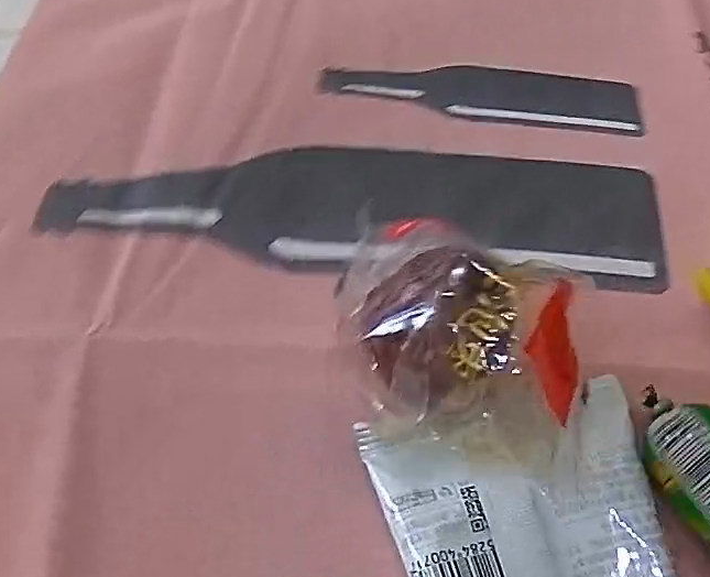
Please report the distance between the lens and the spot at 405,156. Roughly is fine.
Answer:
232 mm
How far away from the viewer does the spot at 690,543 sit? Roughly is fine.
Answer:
167 mm
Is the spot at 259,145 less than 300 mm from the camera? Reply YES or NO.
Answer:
YES
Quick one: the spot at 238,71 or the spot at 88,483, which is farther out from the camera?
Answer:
The spot at 238,71
